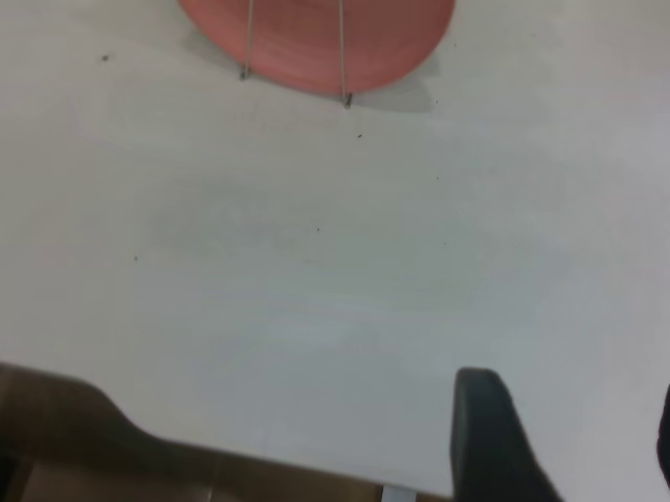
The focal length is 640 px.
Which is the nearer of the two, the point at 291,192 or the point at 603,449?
the point at 603,449

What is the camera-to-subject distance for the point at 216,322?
42.8 cm

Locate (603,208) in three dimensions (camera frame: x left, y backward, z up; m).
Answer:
(-0.207, -0.486, 0.036)

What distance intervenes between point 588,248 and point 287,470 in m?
0.268

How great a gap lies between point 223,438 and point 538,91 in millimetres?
364

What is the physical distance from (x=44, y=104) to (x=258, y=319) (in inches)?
9.19

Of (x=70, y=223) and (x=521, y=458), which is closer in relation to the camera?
(x=521, y=458)

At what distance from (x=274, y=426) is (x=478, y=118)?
285 mm

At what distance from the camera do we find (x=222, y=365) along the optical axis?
0.417 metres

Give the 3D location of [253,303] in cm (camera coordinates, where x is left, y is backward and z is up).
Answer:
(5.2, -43.5, -3.3)

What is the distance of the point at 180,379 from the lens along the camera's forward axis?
1.351 ft

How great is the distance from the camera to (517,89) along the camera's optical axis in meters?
0.522

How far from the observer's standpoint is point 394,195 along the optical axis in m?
0.476

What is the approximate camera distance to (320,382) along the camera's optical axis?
418 mm

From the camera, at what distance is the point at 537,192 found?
19.15 inches

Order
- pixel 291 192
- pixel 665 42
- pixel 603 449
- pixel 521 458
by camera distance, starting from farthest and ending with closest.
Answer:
pixel 665 42 > pixel 291 192 > pixel 603 449 > pixel 521 458

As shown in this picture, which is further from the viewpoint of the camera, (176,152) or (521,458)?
(176,152)

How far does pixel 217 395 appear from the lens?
410 mm

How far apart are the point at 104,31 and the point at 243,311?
259 mm

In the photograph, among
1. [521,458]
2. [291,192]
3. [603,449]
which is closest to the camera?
[521,458]

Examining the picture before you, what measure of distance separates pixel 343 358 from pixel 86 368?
0.166 meters

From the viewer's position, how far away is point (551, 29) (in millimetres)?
549

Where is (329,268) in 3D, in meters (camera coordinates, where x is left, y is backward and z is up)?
(0.000, -0.449, -0.009)
